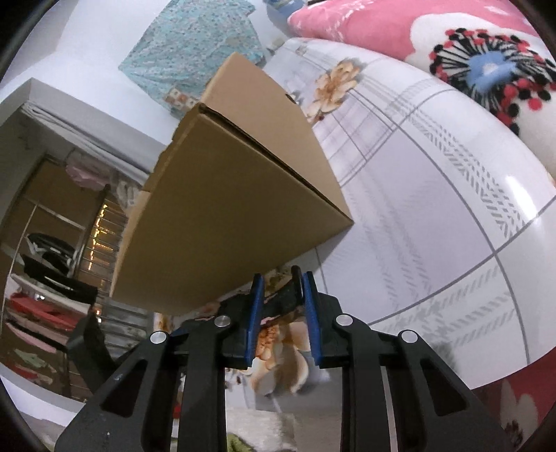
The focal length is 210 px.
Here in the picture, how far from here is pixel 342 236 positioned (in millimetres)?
143

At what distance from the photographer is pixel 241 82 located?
0.116 m

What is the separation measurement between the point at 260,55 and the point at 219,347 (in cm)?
217.1

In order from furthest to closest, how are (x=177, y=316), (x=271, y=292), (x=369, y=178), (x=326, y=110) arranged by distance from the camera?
1. (x=177, y=316)
2. (x=326, y=110)
3. (x=271, y=292)
4. (x=369, y=178)

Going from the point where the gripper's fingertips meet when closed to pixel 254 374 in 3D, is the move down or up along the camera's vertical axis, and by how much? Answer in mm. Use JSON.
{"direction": "down", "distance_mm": 86}

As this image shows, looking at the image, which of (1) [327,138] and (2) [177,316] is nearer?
(1) [327,138]

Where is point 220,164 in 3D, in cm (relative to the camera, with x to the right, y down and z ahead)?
(-2.7, -2.7, 8.5)

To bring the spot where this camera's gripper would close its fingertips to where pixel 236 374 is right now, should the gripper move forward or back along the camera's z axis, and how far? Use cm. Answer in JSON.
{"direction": "forward", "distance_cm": 3.4}

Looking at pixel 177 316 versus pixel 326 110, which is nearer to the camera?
pixel 326 110

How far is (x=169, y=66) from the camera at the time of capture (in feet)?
4.530

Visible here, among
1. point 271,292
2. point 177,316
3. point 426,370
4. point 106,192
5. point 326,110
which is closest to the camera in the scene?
point 426,370

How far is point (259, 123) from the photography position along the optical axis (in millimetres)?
96

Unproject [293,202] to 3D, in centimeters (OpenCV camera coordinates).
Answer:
(0.4, -1.4, 11.2)

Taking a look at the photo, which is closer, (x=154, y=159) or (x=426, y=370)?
(x=426, y=370)

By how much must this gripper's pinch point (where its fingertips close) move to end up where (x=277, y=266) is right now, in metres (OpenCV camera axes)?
(-0.008, -0.006, 0.045)

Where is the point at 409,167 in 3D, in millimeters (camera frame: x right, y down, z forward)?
(75, -37, 110)

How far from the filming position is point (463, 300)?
68mm

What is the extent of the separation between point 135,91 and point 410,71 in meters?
2.399

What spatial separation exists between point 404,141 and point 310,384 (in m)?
0.170

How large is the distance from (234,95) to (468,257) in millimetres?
138

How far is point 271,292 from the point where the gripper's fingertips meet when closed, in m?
0.047

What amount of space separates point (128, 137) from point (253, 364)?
2017mm

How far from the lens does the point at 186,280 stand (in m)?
0.171

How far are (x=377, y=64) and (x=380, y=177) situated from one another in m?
0.132

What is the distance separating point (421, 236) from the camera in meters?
0.096

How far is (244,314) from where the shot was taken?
0.086 metres

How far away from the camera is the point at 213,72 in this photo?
155.5cm
